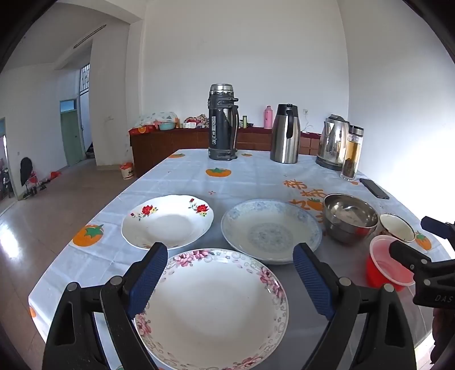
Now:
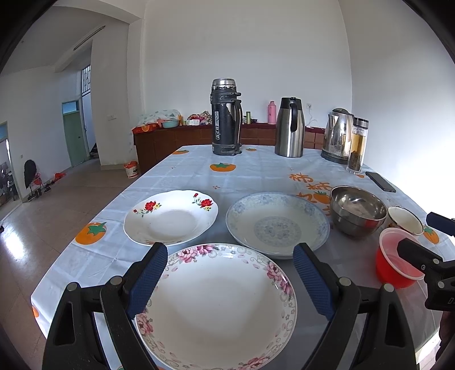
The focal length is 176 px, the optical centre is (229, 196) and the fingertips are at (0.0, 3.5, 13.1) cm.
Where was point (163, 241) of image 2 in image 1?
[163, 242]
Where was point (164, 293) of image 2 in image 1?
[162, 296]
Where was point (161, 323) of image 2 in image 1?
[159, 325]
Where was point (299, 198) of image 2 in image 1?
[293, 205]
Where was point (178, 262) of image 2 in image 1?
[174, 266]
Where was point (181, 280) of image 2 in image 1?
[178, 283]
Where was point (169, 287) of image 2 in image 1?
[167, 290]
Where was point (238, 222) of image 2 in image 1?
[233, 228]
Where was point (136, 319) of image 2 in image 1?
[135, 320]
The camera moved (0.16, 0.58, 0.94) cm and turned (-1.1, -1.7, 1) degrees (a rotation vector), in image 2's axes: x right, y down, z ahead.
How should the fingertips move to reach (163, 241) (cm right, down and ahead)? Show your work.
Same point in image 1: (163, 242)
Lens distortion: small
Without the rotation = (163, 242) rotated by (1.1, 1.7, -1) degrees = (170, 239)
Disparity in x = 170 - 163 = 7 px, too small to triangulate
Depth ≈ 26.7 cm
Right of the camera ≈ -10.7 cm
Down from the camera ≈ 7.4 cm
Offset = (right, down, depth) - fingertips = (-10.7, 7.4, 26.7) - (0.0, 3.5, 13.1) = (-10.7, 3.9, 13.6) cm
Is that point where the fingertips would close? no
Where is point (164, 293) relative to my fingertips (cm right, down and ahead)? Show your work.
Same point in image 1: (162, 296)
Lens distortion: too large to triangulate
Depth ≈ 17.9 cm
Right of the camera ≈ -7.9 cm
Down from the camera ≈ 11.9 cm
Offset = (right, down, depth) - fingertips = (-7.9, 11.9, 17.9) - (0.0, 3.5, 13.1) = (-7.9, 8.4, 4.8) cm
Is that point where the fingertips would close? no
